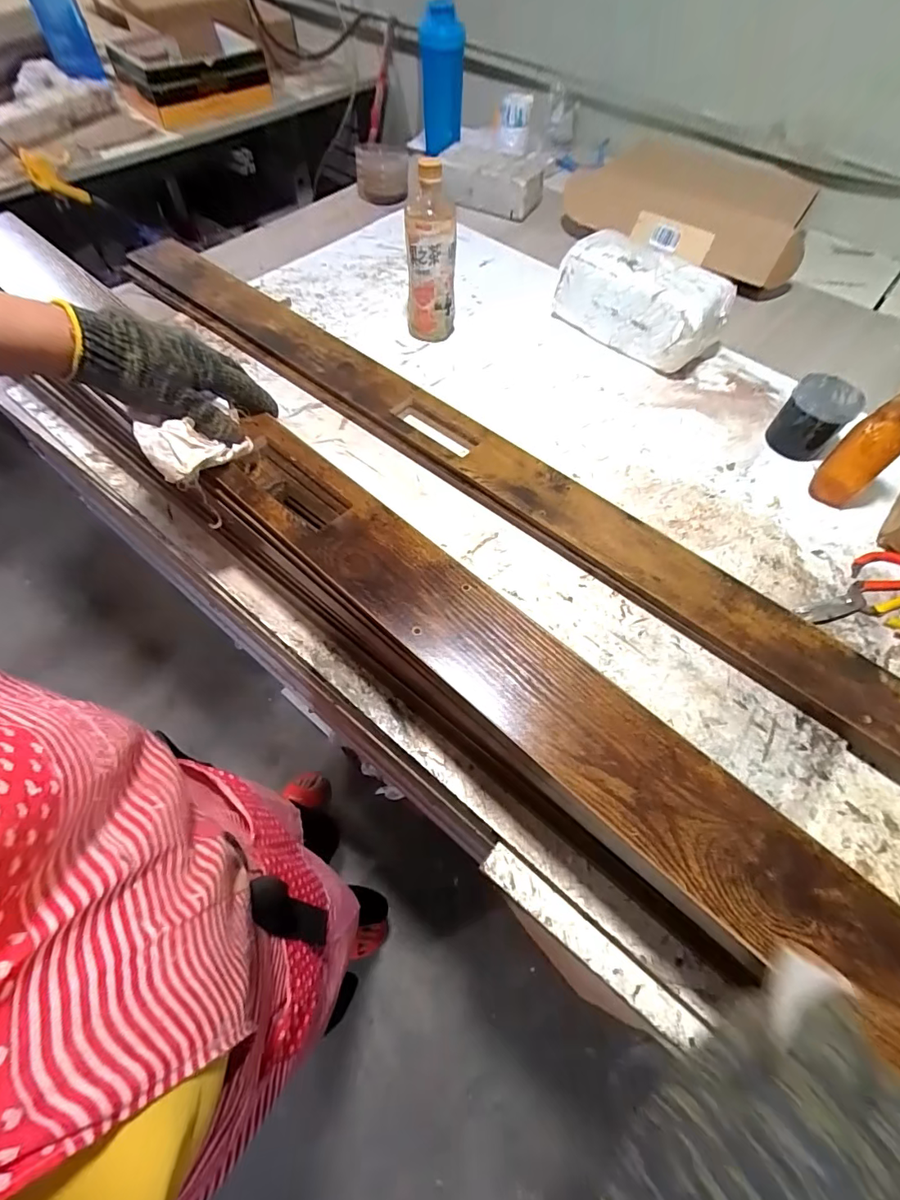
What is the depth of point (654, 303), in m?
0.674
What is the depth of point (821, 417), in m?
0.612
